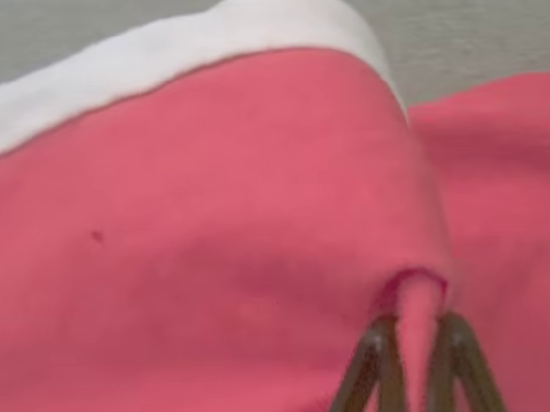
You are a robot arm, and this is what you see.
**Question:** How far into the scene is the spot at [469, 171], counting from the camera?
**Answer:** 8.7 inches

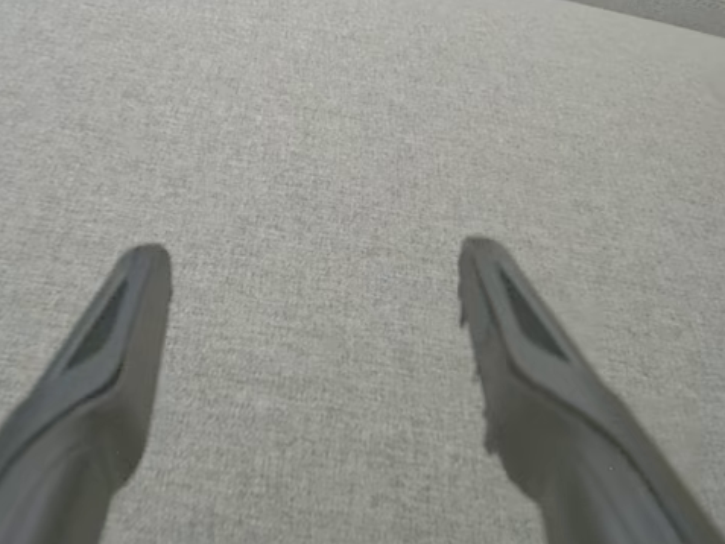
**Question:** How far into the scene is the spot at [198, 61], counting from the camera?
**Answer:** 11.2 inches

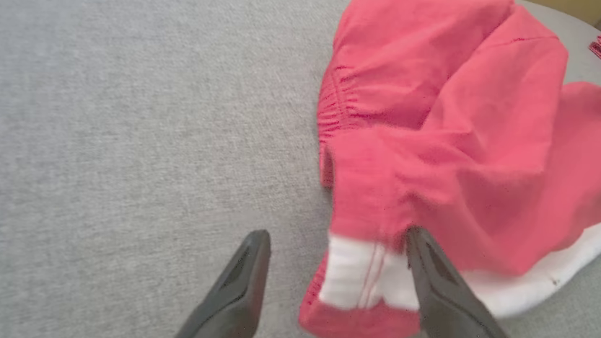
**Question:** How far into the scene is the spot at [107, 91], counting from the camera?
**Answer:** 6.9 inches

